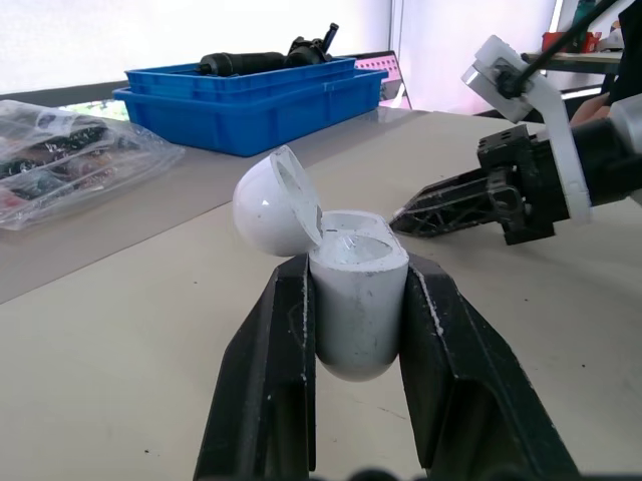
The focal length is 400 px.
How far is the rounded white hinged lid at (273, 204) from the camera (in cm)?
8.1
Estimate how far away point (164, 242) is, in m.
0.27
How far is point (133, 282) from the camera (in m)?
0.22
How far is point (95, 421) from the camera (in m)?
0.14
